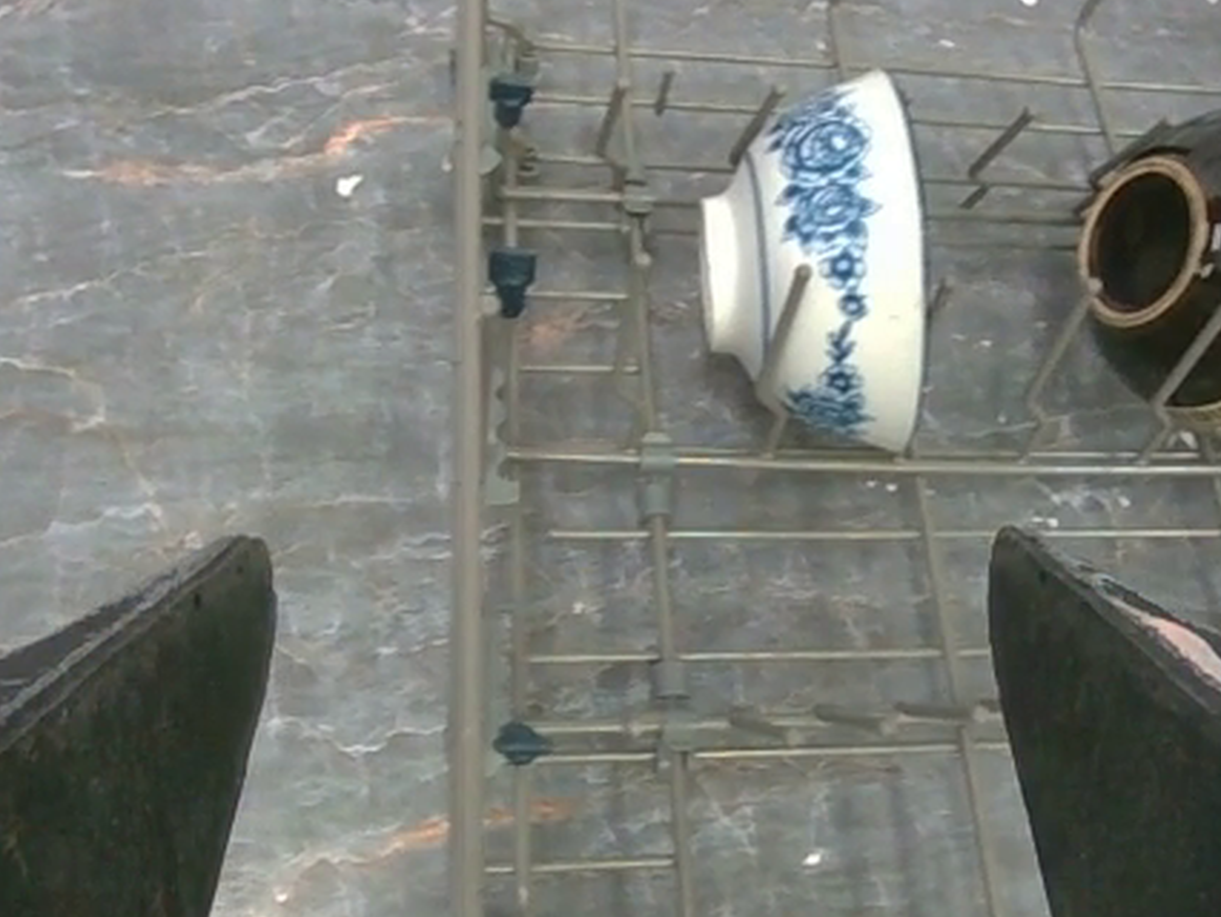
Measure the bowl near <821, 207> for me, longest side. 98 millimeters
